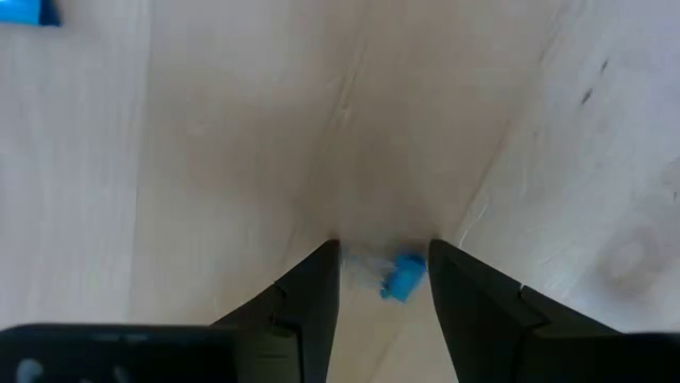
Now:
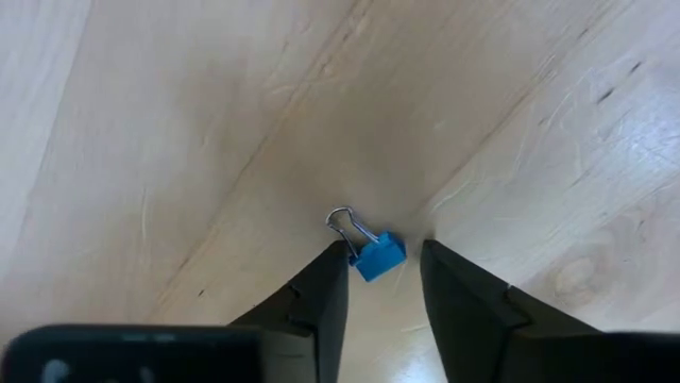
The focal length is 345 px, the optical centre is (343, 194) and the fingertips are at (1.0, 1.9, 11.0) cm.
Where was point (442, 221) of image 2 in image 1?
[477, 243]
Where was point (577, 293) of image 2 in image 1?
[638, 276]
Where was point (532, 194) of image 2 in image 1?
[553, 198]
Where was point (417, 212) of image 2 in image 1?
[450, 237]
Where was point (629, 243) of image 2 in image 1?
[671, 216]
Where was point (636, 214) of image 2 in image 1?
[665, 188]
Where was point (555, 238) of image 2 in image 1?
[592, 232]
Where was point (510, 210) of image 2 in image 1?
[538, 217]
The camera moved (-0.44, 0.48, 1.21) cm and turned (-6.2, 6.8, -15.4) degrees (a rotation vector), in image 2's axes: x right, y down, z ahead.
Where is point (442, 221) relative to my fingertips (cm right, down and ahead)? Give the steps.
Same point in image 1: (477, 243)
Lens distortion: small
Corrected for the turn = (477, 243) rotated by (6.2, -6.8, 15.4) degrees = (419, 231)
Shift in x = 419 − 442 = -23 px
Pixels from centre = 419 − 343 = 76 px
Depth = (focal length × move right − pixels from centre × move ahead) / shift = (345 × (-0.44) − 76 × 1.21) / (-23) = (-151.8 − 91.96) / (-23) = -243.76 / (-23) = 10.6 cm
Right of the camera = (x − centre x) × depth / focal length = (442 − 343) × 10.6 / 345 = 3.0 cm
Down from the camera = (y − centre y) × depth / focal length = (221 − 194) × 10.6 / 345 = 0.8 cm
Offset = (right, down, depth) − fingertips = (3.0, 0.8, 10.6) − (1.0, 1.9, 11.0) = (2.0, -1.1, -0.4) cm
Between the fingers? maybe
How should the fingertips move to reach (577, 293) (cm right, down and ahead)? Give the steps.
Same point in image 1: (638, 276)
Lens distortion: small
Corrected for the turn = (638, 276) rotated by (6.2, -6.8, 15.4) degrees = (544, 294)
Shift in x = 544 − 577 = -33 px
Pixels from centre = 544 − 343 = 201 px
Depth = (focal length × move right − pixels from centre × move ahead) / shift = (345 × (-0.44) − 201 × 1.21) / (-33) = (-151.8 − 243.21) / (-33) = -395.01 / (-33) = 12.0 cm
Right of the camera ≈ 8.3 cm
Down from the camera ≈ 3.5 cm
Offset = (right, down, depth) − fingertips = (8.3, 3.5, 12.0) − (1.0, 1.9, 11.0) = (7.3, 1.6, 1.0) cm
Between the fingers? no
